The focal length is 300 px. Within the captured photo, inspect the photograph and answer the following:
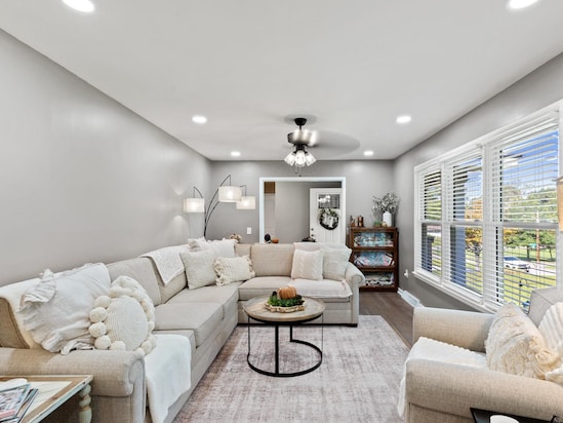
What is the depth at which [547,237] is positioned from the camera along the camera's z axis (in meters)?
2.13

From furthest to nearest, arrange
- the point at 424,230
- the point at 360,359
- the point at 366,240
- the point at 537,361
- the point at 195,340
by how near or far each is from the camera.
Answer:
the point at 366,240 → the point at 424,230 → the point at 360,359 → the point at 195,340 → the point at 537,361

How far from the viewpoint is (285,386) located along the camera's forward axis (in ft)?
7.99

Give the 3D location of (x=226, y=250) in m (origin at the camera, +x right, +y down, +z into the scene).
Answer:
(-0.79, 0.55, 4.37)

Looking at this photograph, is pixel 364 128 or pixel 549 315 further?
pixel 364 128

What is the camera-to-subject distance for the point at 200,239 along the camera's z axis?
435 cm

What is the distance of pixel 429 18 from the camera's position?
165 cm

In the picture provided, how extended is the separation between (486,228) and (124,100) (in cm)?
370

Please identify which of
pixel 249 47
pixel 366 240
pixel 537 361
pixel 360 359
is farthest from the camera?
pixel 366 240

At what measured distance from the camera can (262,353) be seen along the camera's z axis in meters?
3.03

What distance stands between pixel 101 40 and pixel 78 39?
0.14 metres

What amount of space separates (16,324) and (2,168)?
953 millimetres

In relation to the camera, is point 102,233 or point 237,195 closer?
point 102,233

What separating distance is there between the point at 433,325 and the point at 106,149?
3148mm

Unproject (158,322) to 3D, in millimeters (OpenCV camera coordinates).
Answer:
(-1010, 919, 2533)

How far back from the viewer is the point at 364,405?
2.17 m

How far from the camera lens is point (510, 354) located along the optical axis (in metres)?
1.44

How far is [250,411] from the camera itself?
2.16 metres

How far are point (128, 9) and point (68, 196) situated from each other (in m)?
1.50

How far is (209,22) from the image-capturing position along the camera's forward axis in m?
1.75

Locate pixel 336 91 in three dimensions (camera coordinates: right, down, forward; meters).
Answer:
(0.50, -1.07, 2.66)

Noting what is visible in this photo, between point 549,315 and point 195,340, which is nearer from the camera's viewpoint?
point 549,315

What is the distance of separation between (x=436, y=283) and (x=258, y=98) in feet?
10.3
